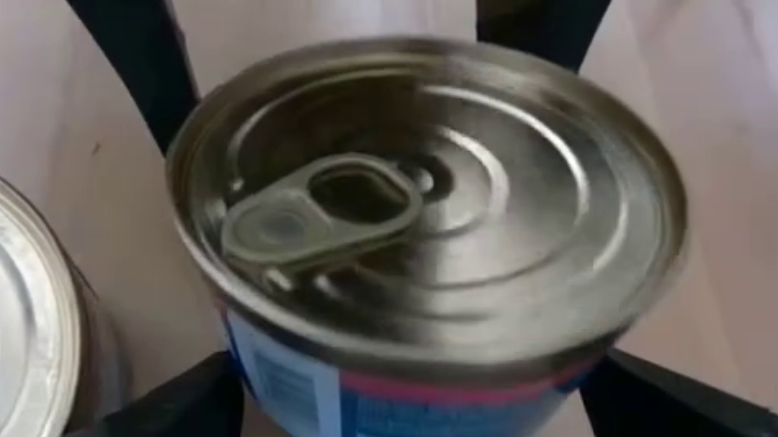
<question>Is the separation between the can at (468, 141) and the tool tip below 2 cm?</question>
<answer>No.</answer>
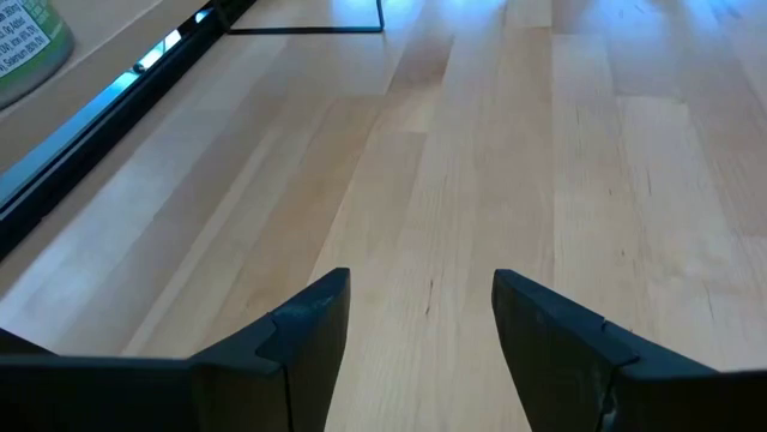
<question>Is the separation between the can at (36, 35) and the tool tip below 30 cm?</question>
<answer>Yes.</answer>
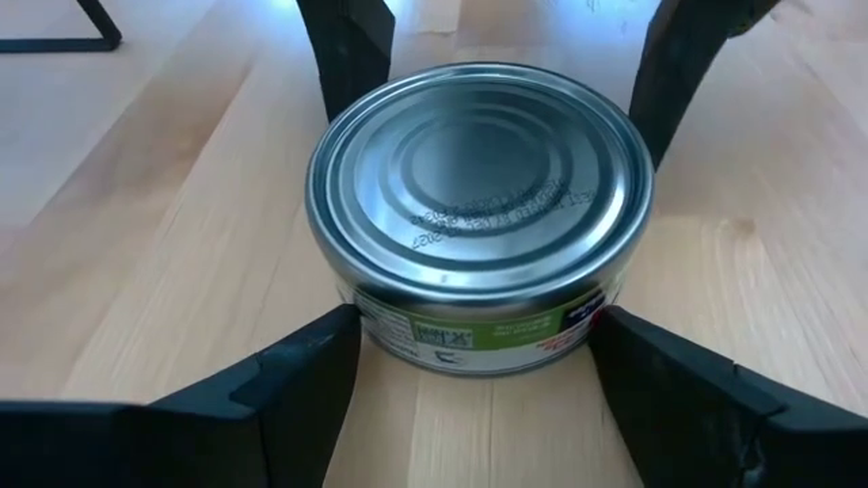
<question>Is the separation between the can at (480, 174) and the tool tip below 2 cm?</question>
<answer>No.</answer>
